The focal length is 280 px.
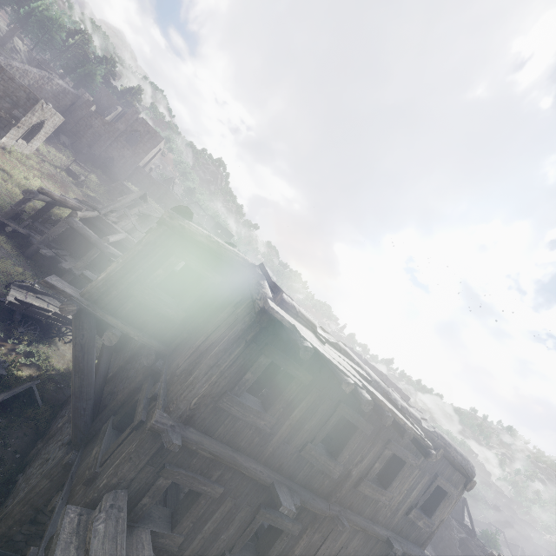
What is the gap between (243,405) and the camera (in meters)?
5.25

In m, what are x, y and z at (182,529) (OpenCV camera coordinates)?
(-1.82, 4.77, 5.27)

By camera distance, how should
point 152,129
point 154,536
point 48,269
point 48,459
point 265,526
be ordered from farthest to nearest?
point 152,129
point 48,269
point 265,526
point 48,459
point 154,536

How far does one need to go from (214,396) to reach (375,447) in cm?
449

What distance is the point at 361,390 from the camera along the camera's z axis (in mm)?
4750

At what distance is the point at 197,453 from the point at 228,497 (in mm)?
1326

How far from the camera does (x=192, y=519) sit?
537 centimetres

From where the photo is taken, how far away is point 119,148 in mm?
44469

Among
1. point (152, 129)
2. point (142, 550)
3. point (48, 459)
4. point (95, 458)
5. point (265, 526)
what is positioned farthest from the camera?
point (152, 129)

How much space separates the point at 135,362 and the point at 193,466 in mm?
3908

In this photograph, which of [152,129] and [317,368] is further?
[152,129]

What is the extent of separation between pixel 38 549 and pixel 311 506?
5.00 meters

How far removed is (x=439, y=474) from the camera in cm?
788

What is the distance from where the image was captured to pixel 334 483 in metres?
6.60

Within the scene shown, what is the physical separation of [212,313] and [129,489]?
3612 millimetres

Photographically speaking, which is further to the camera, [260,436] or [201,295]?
[201,295]

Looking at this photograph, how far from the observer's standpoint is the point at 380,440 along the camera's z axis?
6887 millimetres

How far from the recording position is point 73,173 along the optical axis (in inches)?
1325

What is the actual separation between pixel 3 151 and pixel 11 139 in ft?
5.38

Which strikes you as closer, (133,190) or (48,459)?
(48,459)

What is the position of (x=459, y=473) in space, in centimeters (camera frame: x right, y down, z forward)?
(539, 583, 827)

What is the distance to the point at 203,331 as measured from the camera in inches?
251

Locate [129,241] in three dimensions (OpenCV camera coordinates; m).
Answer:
(-10.40, -2.52, 19.41)
